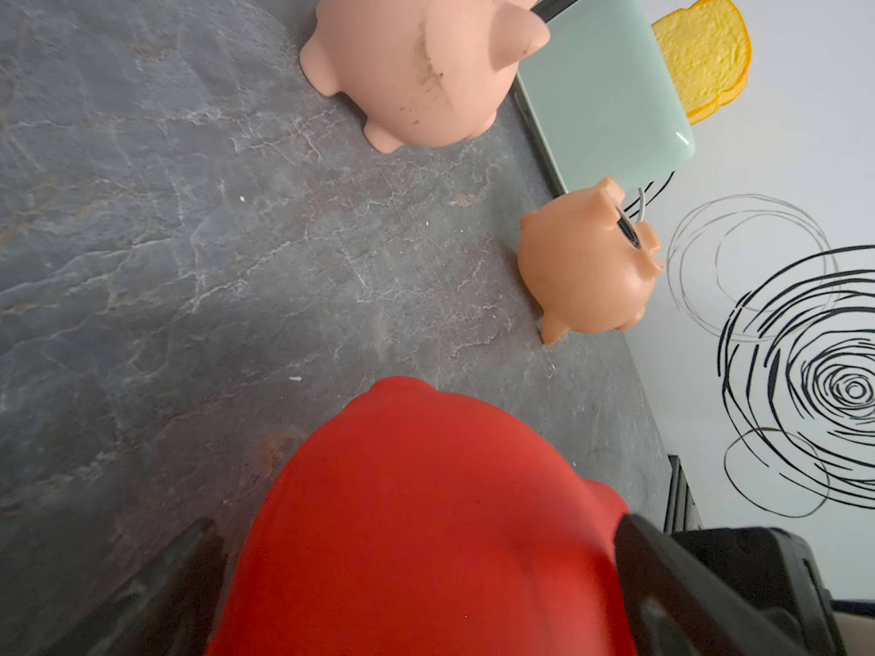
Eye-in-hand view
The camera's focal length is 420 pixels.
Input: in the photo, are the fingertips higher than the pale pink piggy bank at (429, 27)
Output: No.
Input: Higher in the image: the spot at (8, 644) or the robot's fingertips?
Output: In the image, the robot's fingertips appear higher than the spot at (8, 644).
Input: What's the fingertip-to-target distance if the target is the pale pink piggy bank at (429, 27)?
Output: The fingertips are 19.1 cm from the pale pink piggy bank at (429, 27).
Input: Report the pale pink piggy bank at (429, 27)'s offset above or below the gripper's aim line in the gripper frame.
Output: The up/down offset of the pale pink piggy bank at (429, 27) from the tool axis, in gripper coordinates, is 10.0 cm up.
